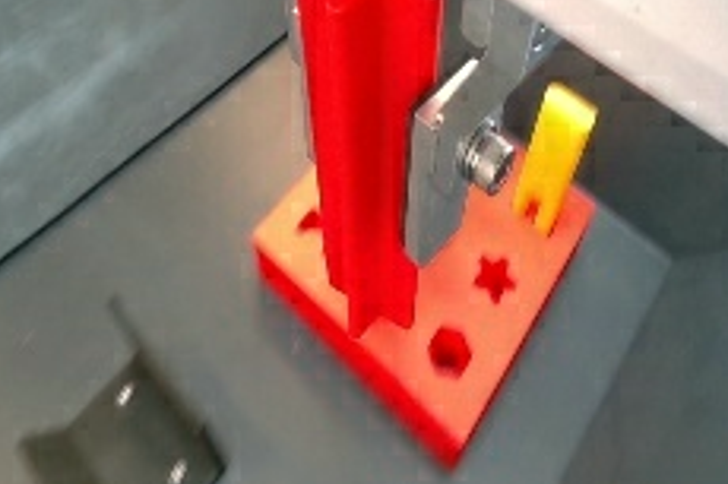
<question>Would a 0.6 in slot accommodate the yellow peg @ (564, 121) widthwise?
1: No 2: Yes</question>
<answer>1</answer>
